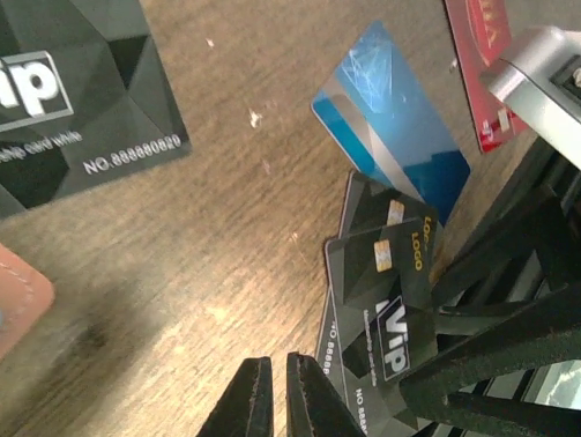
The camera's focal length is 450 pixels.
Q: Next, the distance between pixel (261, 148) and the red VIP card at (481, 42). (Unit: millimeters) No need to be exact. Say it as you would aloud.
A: One hundred forty-seven millimetres
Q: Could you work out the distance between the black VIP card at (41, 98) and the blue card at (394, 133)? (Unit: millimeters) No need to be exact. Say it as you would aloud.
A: One hundred twenty-eight millimetres
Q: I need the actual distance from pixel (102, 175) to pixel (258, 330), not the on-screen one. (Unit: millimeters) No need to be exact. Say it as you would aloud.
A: Sixty-six millimetres
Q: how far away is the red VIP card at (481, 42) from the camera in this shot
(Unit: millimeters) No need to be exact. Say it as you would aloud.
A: Two hundred twenty-five millimetres
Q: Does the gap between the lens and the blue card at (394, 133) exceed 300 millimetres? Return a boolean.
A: False
